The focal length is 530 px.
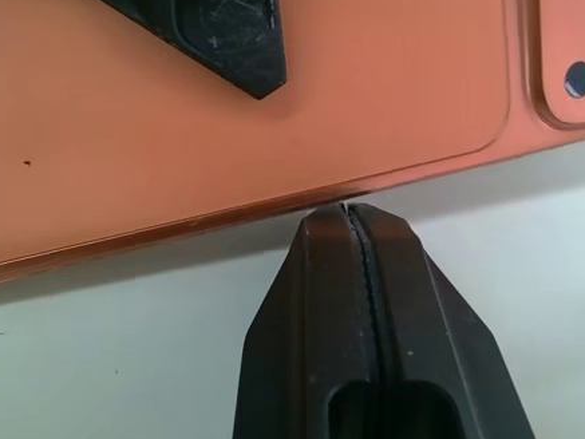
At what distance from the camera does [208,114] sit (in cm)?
9.0

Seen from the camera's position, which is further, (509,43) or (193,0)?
(509,43)

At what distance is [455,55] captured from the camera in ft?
0.326

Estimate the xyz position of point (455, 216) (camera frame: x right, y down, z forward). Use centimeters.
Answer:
(3.5, -0.1, 11.4)

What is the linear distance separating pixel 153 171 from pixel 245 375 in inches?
1.61

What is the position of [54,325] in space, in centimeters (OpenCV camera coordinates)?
(-4.3, 1.9, 9.6)

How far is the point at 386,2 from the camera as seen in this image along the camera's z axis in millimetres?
93

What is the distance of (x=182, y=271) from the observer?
0.101 metres

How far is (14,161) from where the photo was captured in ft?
0.272

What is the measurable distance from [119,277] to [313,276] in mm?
44

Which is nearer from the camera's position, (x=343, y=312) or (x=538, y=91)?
(x=343, y=312)

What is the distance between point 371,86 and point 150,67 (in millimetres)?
39

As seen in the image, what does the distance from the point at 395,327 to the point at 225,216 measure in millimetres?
41

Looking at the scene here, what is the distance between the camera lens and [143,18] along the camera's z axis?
0.074 metres

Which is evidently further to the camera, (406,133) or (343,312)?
(406,133)

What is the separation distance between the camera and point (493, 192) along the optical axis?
11.8cm

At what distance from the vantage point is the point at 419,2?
9.5 centimetres

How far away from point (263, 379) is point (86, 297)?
50 mm

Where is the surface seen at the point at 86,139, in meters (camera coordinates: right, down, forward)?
(-0.034, -0.013, 0.086)

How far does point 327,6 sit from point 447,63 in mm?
26

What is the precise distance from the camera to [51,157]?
8.4cm
